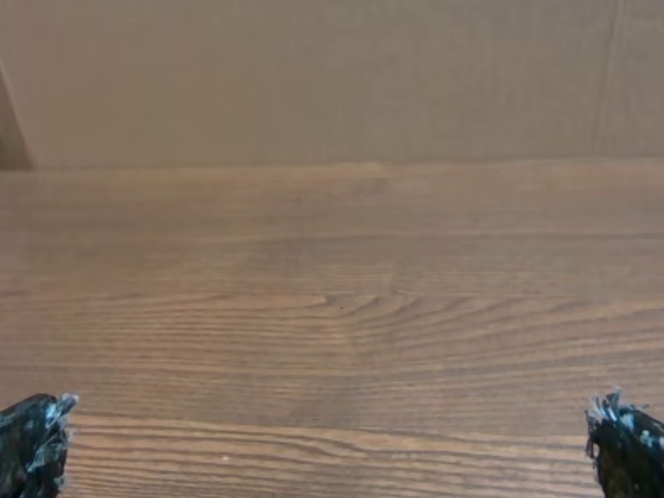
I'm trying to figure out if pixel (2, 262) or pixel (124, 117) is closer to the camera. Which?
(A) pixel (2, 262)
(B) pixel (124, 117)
(A)

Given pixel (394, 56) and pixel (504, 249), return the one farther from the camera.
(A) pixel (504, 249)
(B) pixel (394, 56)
(B)

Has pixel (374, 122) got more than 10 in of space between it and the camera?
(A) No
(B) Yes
(B)

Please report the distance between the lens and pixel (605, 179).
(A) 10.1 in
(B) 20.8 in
(B)

